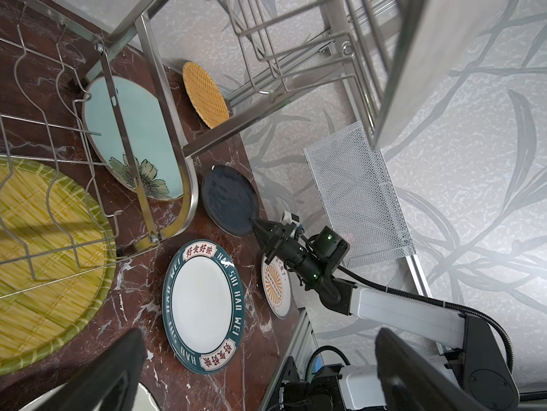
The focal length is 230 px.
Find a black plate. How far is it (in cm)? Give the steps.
Location: (227, 190)
Edges: (205, 175), (250, 220)
Size in pixels = √((250 - 205)² + (220 - 175)²) = 64 px
True size ≈ 15.5 cm
Depth = focal length · true size / size in pixels = 230 · 15.5 / 64 = 55.7 cm
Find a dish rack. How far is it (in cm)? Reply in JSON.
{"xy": [355, 42], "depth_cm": 16.8}
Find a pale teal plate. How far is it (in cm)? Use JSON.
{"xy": [140, 105], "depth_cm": 41.1}
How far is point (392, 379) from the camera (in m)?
0.082
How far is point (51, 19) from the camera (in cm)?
32.3
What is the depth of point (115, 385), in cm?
7.7
